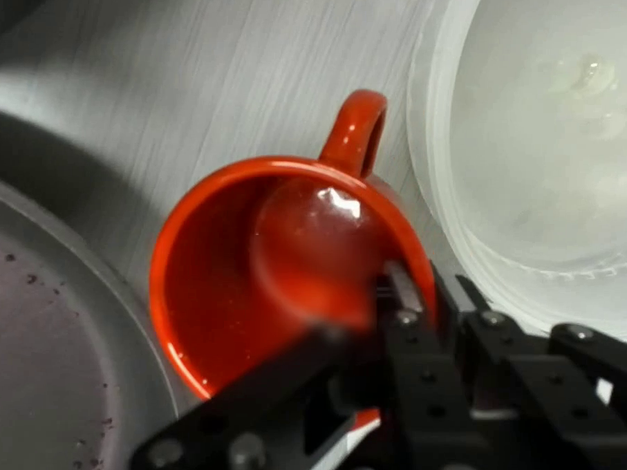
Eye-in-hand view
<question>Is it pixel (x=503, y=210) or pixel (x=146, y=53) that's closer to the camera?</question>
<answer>Pixel (x=146, y=53).</answer>
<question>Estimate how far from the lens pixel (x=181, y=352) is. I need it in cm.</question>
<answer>I'd say 16.9 centimeters.</answer>
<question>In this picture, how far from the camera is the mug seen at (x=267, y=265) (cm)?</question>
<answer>It's roughly 21.1 centimeters from the lens.</answer>
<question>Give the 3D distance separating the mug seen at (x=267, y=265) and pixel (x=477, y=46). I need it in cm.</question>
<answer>roughly 16.4 centimeters</answer>
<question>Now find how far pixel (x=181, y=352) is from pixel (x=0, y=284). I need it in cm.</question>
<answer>Looks like 12.4 centimeters.</answer>
